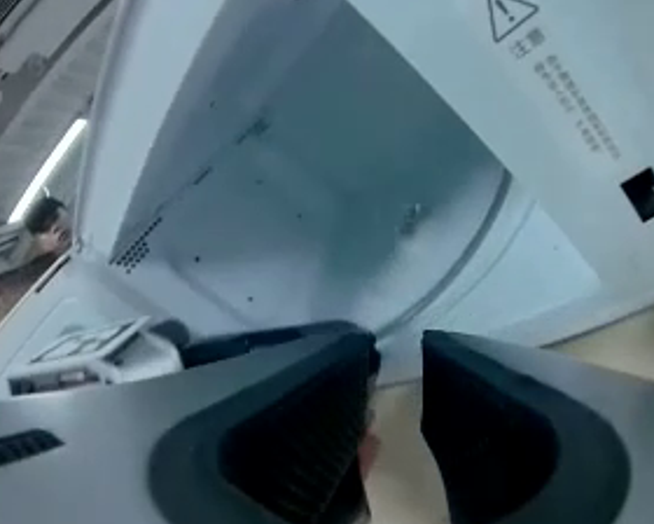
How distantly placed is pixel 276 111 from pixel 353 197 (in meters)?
0.152

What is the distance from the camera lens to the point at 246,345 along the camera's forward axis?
0.194m

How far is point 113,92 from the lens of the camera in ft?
0.434

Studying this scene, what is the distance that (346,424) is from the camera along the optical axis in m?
0.109

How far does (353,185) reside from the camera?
459mm

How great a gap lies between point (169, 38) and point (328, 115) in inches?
12.40

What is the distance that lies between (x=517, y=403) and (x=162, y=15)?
0.150 m

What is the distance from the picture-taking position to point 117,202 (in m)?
0.198

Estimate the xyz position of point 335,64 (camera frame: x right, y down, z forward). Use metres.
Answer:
(0.004, -0.213, 0.346)

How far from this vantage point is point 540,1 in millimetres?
58

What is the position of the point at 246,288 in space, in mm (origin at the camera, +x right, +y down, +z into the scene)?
(-80, 28, 364)

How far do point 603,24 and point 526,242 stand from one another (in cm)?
14.8

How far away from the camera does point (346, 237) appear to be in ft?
1.423

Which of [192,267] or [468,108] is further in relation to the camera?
[192,267]

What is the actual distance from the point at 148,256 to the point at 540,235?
30.2 cm

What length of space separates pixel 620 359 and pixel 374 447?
0.185 metres

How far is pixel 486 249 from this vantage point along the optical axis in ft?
0.717

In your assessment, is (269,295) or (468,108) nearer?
(468,108)

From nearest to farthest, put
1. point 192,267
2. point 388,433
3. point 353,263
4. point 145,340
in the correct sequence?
point 145,340 → point 388,433 → point 192,267 → point 353,263

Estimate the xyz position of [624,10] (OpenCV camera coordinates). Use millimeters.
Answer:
(68, -54, 49)

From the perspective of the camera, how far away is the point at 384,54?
0.319 m

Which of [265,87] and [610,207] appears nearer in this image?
[610,207]

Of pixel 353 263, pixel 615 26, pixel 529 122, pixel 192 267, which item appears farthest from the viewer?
pixel 353 263
